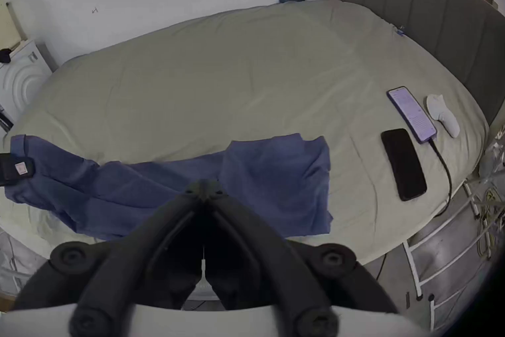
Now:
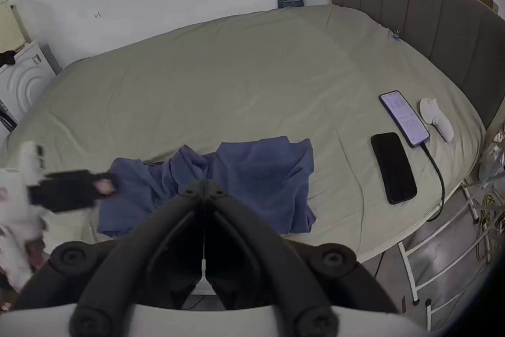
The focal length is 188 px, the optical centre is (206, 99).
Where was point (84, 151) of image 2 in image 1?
[83, 151]
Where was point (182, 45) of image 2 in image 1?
[183, 40]
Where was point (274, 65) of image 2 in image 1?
[280, 60]
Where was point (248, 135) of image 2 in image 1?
[257, 133]
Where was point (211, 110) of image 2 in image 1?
[217, 107]
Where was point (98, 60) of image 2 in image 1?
[95, 56]
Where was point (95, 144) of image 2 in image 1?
[94, 144]
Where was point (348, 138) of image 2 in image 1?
[359, 134]
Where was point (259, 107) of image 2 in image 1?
[267, 103]
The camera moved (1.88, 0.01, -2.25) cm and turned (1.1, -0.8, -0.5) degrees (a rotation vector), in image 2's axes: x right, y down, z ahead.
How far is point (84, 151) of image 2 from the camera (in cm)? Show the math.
In image 1: (83, 151)
Lens distortion: too large to triangulate
Depth ≈ 45.5 cm
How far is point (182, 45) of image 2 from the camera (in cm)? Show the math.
In image 1: (183, 40)
Lens distortion: small
Without the rotation = (183, 40) rotated by (-1.1, 0.8, 0.5) degrees = (186, 44)
Parallax in x = 186 - 182 = 4 px, too small to triangulate
Depth ≈ 84.2 cm
